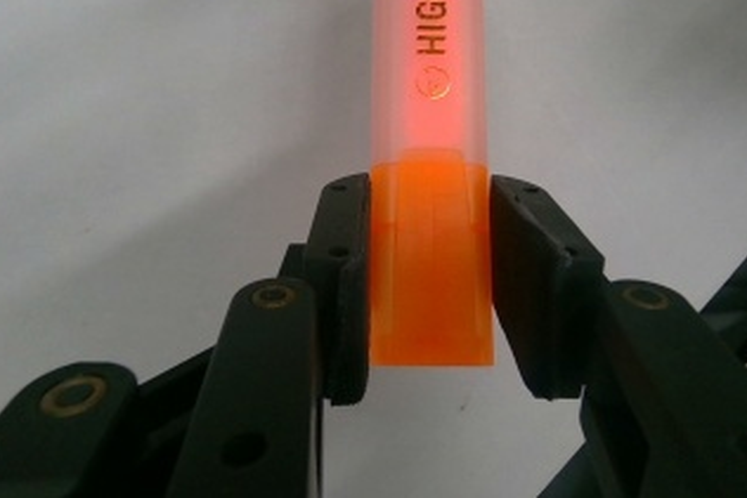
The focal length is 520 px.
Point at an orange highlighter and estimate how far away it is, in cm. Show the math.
Location: (431, 300)
Endpoints: (372, 150), (483, 147)
Size in pixels = √((483 - 372)² + (150 - 147)²) = 111 px
Physical size ≈ 2.0 cm
Distance from the camera = focal length × physical size / size in pixels = 520 × 2.0 / 111 = 9.4 cm
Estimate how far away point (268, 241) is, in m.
0.138
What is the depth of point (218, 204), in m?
0.135
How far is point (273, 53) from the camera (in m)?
0.144
